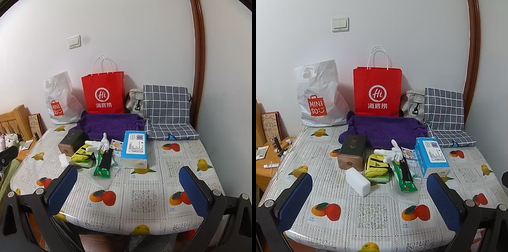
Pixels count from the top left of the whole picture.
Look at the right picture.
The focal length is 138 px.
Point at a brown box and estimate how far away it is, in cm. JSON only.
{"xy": [352, 152], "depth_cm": 43.3}
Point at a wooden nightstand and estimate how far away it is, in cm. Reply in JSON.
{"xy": [259, 170], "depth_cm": 59.7}
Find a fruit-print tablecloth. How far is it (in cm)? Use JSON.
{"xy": [370, 212], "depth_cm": 32.7}
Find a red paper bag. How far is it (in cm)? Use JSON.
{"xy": [377, 91], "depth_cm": 63.1}
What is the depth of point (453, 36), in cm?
54.5
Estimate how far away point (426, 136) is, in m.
0.604
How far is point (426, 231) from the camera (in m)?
0.270
